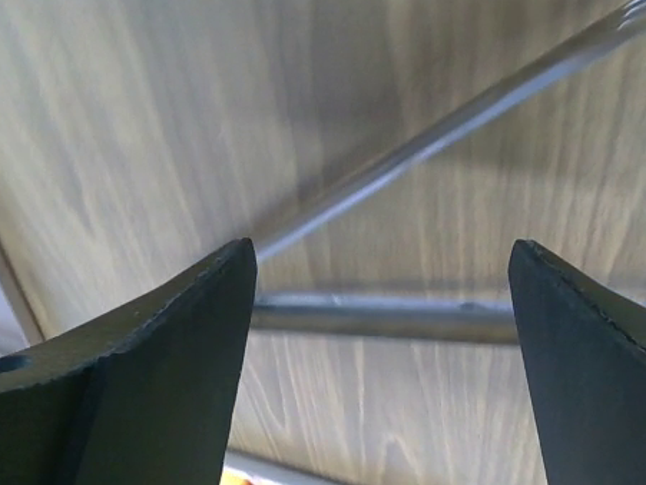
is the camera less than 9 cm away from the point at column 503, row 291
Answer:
Nope.
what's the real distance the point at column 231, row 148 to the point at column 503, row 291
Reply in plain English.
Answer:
It comes to 10.9 cm.
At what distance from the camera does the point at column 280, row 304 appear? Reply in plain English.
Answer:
Roughly 23.8 cm from the viewpoint.
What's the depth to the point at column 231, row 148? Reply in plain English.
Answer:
It's 20.5 cm away.
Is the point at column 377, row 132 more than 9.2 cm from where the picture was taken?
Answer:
Yep.
